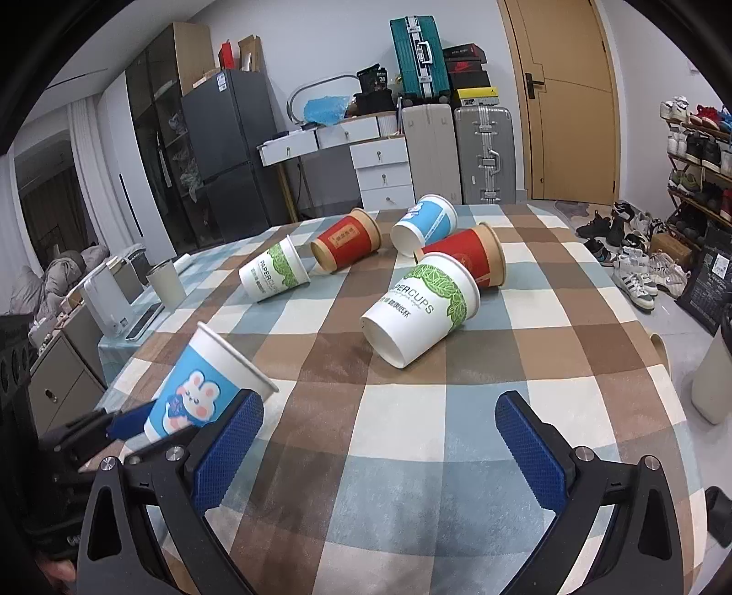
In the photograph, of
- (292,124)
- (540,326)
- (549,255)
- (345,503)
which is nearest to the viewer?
(345,503)

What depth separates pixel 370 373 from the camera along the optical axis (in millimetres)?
261

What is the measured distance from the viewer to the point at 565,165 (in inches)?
87.34

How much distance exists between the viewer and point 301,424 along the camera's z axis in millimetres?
225

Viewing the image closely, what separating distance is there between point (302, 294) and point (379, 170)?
1.855 meters

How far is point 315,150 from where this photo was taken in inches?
70.11

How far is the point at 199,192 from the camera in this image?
2276 millimetres

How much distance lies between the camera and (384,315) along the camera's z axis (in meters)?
0.230

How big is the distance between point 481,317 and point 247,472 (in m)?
0.278

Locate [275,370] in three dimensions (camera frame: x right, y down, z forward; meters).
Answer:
(-0.110, 0.058, 0.285)

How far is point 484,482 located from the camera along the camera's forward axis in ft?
0.518

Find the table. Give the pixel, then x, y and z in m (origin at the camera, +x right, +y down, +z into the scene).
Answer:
(412,481), at (0.024, 0.115, 0.171)

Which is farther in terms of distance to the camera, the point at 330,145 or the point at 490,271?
the point at 330,145

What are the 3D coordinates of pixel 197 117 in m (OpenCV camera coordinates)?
(-1.563, -1.719, 1.588)

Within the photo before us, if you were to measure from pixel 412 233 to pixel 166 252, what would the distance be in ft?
12.344

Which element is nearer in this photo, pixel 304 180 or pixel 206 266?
pixel 206 266

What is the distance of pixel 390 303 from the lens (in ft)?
0.777

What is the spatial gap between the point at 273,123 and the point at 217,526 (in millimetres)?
3038
